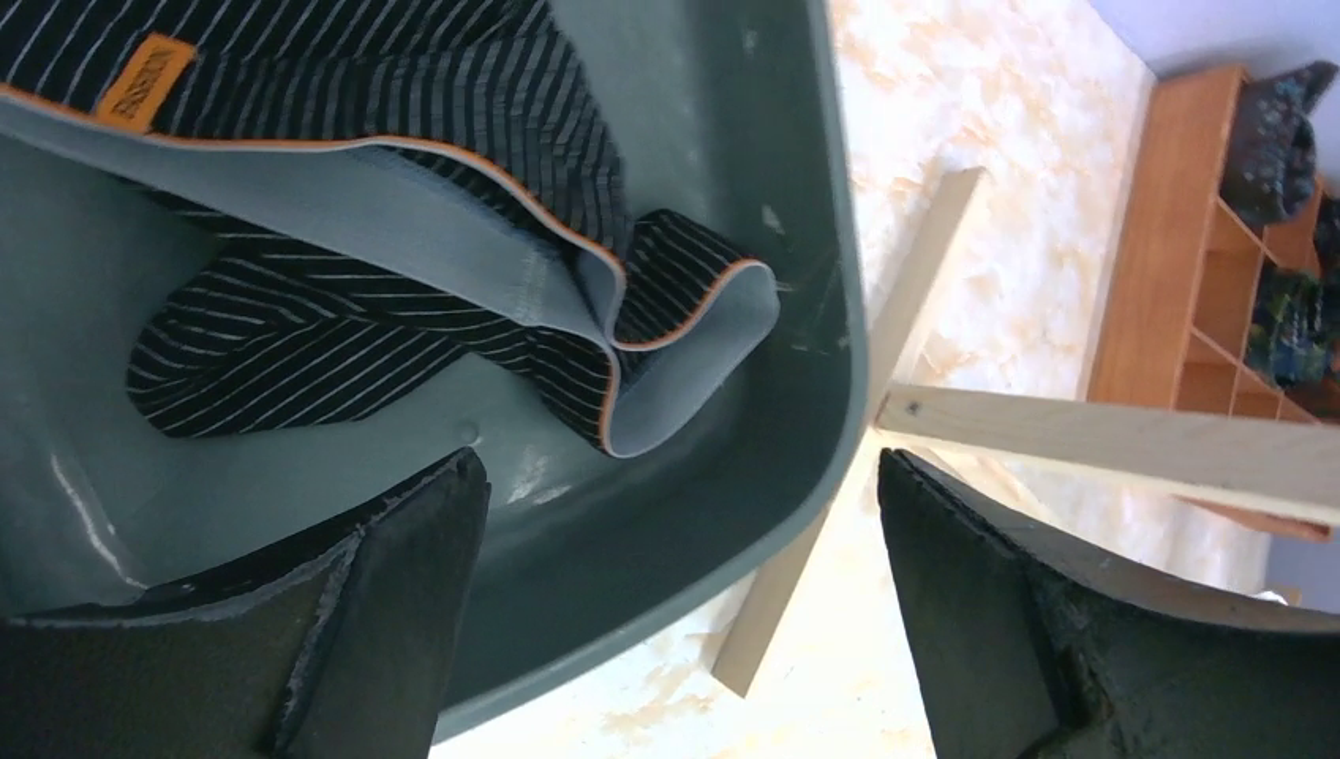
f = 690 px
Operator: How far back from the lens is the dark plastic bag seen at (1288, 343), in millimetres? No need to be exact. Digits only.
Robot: 452
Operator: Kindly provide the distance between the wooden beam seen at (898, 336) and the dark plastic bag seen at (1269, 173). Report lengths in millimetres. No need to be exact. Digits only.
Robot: 293
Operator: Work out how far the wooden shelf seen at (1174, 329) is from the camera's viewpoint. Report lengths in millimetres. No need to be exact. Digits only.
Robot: 409
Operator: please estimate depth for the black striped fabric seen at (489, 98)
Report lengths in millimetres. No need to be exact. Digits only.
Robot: 169
